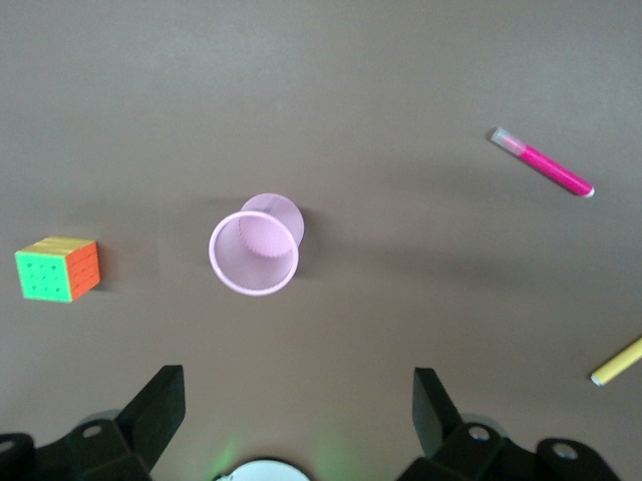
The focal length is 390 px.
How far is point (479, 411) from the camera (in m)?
0.555
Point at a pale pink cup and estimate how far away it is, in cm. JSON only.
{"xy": [255, 253], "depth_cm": 48.5}
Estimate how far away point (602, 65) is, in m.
0.402
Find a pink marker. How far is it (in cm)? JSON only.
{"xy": [543, 162], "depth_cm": 42.9}
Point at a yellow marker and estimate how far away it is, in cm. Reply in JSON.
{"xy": [618, 361], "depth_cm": 50.9}
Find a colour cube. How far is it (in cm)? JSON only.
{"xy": [58, 270], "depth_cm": 45.3}
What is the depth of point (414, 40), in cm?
40.4
